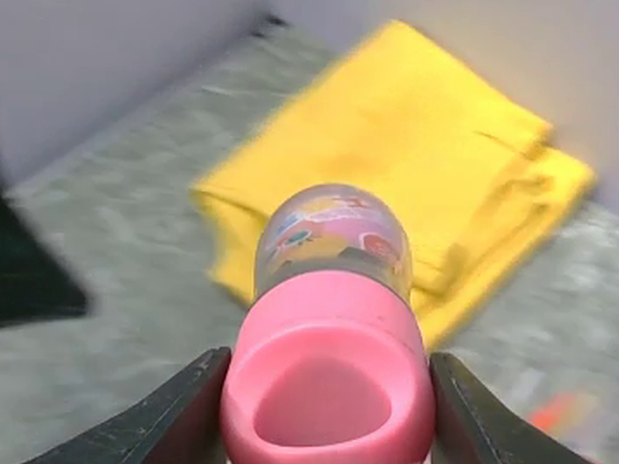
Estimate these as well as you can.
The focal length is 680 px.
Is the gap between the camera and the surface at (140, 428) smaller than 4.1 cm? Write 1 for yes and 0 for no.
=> 0
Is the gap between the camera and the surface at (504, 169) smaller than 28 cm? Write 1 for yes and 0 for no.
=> 0
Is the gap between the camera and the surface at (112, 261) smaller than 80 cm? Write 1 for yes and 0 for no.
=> 1
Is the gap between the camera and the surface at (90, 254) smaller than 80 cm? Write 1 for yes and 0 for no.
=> 1
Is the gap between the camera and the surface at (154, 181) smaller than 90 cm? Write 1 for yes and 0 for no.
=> 1
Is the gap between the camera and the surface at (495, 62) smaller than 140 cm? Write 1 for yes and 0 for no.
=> 1
